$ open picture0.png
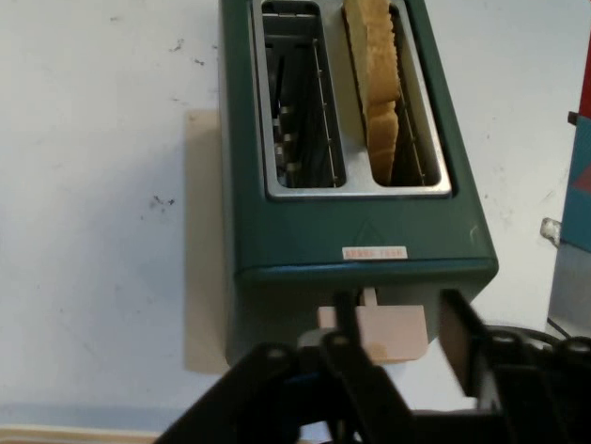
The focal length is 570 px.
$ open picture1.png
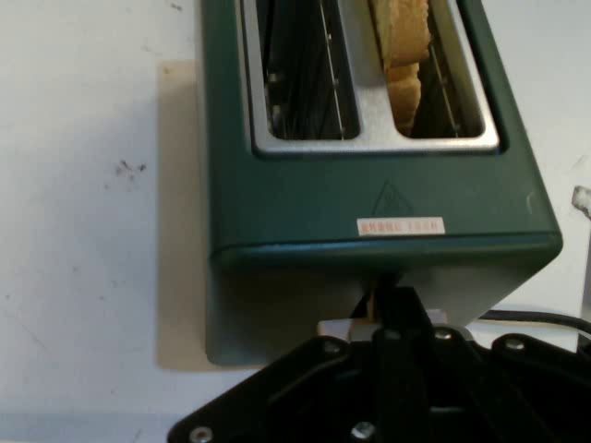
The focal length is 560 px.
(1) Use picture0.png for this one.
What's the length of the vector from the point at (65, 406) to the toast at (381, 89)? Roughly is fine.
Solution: 11 inches.
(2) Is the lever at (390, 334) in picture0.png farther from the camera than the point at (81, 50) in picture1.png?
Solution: No.
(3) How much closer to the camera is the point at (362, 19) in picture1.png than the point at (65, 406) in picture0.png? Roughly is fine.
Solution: 5 inches.
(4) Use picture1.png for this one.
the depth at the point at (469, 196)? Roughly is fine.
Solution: 8 inches.
